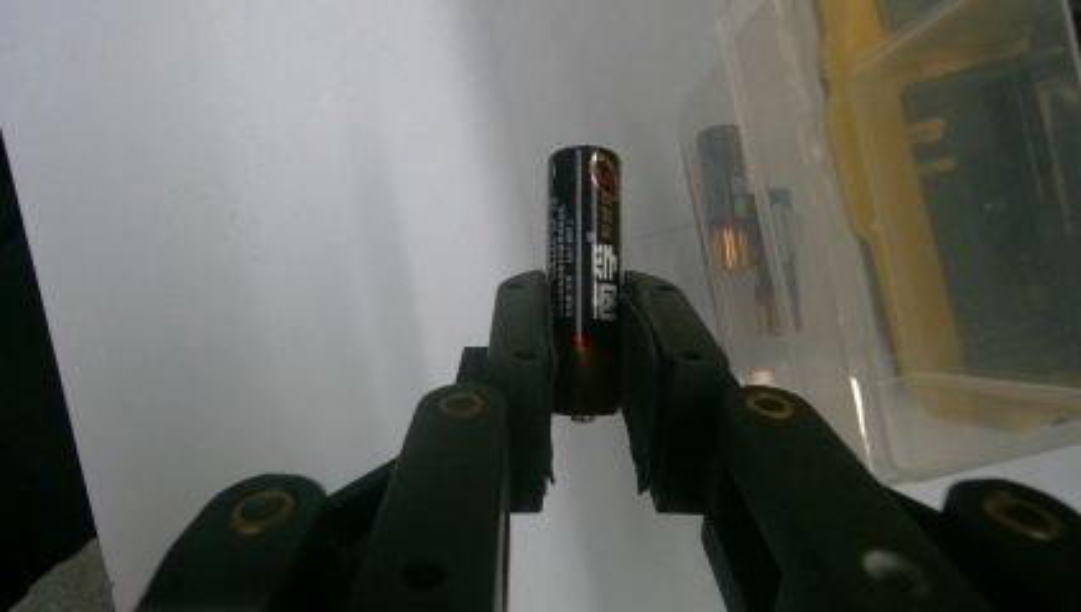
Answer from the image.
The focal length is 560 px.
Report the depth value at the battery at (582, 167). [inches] 4.1 inches
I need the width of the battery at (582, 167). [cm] 1.3 centimetres
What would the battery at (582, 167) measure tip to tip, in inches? 2.0 inches
